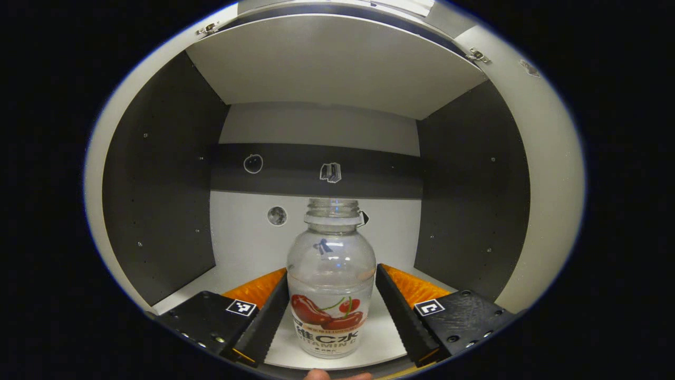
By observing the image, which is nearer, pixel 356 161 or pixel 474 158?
pixel 474 158

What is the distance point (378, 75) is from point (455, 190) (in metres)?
0.264

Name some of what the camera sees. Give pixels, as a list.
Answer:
- cabinet shelf (369, 337)

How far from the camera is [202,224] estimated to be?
240mm

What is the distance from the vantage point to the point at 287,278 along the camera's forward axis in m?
0.112

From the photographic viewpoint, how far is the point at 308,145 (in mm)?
310

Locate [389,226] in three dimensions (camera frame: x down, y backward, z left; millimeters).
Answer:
(81, -351, -104)

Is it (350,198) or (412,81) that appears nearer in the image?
(412,81)

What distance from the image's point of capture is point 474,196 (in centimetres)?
21.2

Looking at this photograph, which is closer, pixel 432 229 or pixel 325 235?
pixel 325 235

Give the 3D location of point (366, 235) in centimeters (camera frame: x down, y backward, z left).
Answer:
(9.9, -34.0, -5.2)

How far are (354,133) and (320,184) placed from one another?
0.455 feet

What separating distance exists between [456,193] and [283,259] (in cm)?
36.0

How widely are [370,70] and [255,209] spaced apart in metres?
0.343

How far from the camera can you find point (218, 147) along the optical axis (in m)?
0.271

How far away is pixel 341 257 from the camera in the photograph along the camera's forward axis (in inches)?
4.02

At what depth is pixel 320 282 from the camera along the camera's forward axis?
0.095m

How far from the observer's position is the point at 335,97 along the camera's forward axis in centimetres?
29.1
